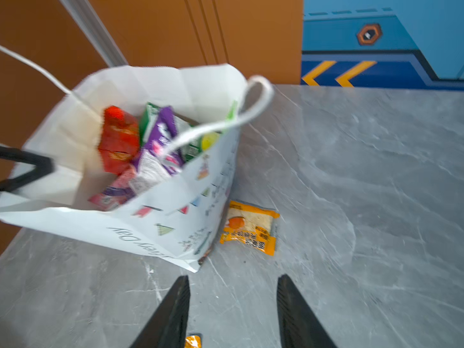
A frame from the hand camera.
Would the orange-yellow packet at (249, 223) be to the left of the fingers in this picture? No
Is the orange-yellow packet at (249, 223) found to the left or right of the red packet at (119, 141) in this wrist-cam image? Right
Will moving the gripper forward by 500 mm overshoot the orange-yellow packet at (249, 223) at the fingertips? Yes
To bring the red packet at (119, 141) over to the orange-yellow packet at (249, 223), does the robot need to move it down or up in the image? Down
Relative to the red packet at (119, 141), is the orange-yellow packet at (249, 223) farther from or closer to the camera? Farther
